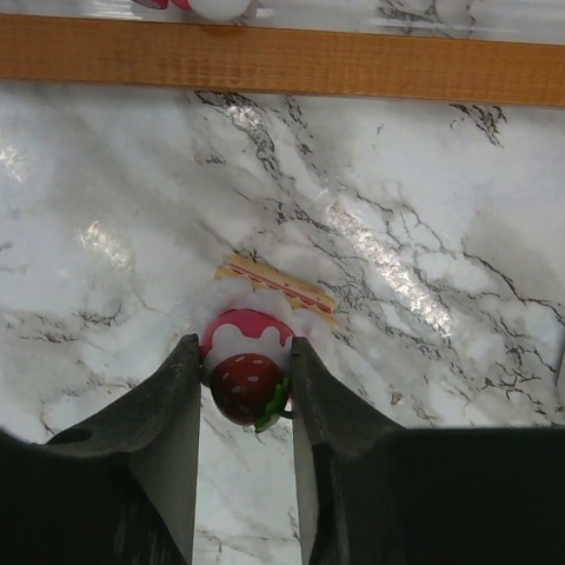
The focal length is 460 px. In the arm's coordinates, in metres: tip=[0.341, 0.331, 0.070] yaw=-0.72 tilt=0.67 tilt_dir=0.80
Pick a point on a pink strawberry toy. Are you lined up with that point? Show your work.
Pink strawberry toy: at (247, 371)
Going straight down, the gripper lands at: (249, 346)
Error right in the picture ≈ 0.000 m
Error up in the picture ≈ 0.000 m
Picture right, in the arm's axes = (cos(yaw), sin(yaw)) = (cos(-0.72), sin(-0.72)) = (0.752, -0.659)
Picture up, in the arm's axes = (-sin(yaw), cos(yaw)) = (0.659, 0.752)
Move = error right * picture right + error up * picture up = 0.000 * (0.752, -0.659) + 0.000 * (0.659, 0.752) = (0.000, 0.000) m
Goal = tip + move = (0.341, 0.331) + (0.000, 0.000) = (0.341, 0.331) m
Length of the move = sqrt(0.000^2 + 0.000^2) = 0.000 m
Lined up (within 0.02 m)? 0.000 < 0.02, so yes
